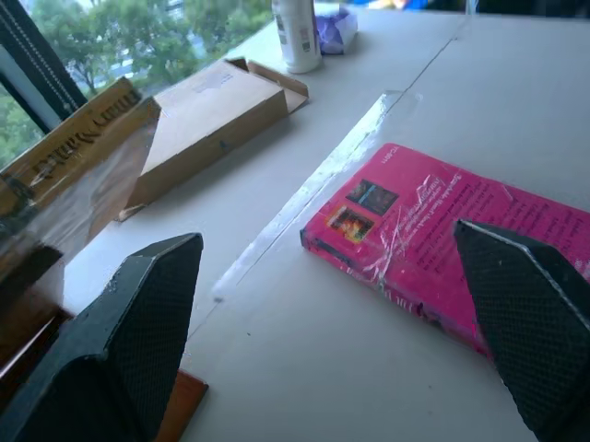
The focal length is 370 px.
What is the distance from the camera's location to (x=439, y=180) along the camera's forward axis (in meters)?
0.330

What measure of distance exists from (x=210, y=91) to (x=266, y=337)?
382 millimetres

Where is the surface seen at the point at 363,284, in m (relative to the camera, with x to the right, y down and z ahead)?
(0.057, 0.052, 0.303)

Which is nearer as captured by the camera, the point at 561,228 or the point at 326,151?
the point at 561,228

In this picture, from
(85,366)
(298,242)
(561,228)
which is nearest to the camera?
(85,366)

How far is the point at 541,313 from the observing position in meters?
0.067

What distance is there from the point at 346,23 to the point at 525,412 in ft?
2.066

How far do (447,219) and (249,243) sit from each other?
0.184 meters

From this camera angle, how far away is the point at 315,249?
324 mm

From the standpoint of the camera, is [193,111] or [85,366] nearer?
[85,366]

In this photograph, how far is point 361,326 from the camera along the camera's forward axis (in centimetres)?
27.8

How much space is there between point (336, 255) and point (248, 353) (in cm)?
10.6

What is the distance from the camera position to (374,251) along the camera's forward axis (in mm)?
290

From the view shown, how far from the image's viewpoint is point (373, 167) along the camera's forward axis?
0.357 meters

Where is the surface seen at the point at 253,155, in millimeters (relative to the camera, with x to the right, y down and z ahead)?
(-54, -87, 467)

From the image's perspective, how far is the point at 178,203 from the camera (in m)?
0.428

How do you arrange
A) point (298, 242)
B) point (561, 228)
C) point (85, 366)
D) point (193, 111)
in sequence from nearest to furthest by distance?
point (85, 366)
point (561, 228)
point (298, 242)
point (193, 111)

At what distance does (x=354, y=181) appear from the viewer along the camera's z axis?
1.144 ft

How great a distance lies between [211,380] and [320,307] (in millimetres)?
101

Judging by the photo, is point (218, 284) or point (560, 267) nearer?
point (560, 267)

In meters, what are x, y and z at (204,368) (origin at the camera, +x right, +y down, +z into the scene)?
(-0.071, 0.115, 0.283)

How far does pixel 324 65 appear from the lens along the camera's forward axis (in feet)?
1.972

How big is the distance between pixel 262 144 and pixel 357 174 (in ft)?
0.567
